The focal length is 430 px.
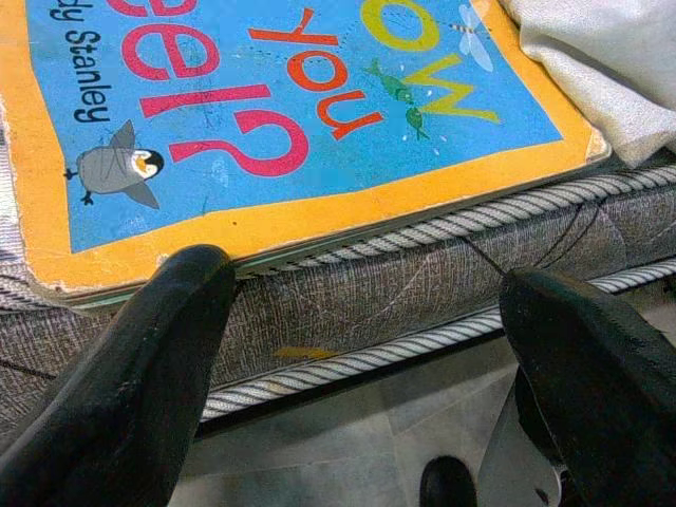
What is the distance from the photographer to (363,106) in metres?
0.14

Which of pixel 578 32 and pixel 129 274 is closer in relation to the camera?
pixel 129 274

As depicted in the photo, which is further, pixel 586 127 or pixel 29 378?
pixel 586 127

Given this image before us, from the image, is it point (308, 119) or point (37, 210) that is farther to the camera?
point (308, 119)

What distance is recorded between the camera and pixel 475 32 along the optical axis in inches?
6.46

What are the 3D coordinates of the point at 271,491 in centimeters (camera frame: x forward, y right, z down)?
(52.5, -8.4, 29.2)

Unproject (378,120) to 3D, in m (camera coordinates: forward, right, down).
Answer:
(0.137, 0.012, -0.042)

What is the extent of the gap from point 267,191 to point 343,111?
0.04 metres

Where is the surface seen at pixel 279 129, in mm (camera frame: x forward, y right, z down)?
(127, -18, -37)

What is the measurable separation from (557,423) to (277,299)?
0.08 metres

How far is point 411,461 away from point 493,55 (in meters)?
0.54

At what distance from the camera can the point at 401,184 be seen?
5.08 inches

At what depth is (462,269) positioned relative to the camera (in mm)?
144

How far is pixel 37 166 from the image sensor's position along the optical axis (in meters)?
0.11

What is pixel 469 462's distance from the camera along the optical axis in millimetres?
579

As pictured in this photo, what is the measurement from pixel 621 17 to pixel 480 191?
0.07 meters

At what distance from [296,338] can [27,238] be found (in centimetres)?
7.5

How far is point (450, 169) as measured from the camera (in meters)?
0.14

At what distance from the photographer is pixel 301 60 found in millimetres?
140

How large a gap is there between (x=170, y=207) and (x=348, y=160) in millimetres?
52

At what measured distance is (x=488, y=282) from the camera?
153mm

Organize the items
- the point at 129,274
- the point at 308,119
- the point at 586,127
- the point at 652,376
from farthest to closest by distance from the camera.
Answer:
1. the point at 586,127
2. the point at 308,119
3. the point at 129,274
4. the point at 652,376

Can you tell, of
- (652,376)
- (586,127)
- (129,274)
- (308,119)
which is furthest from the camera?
(586,127)
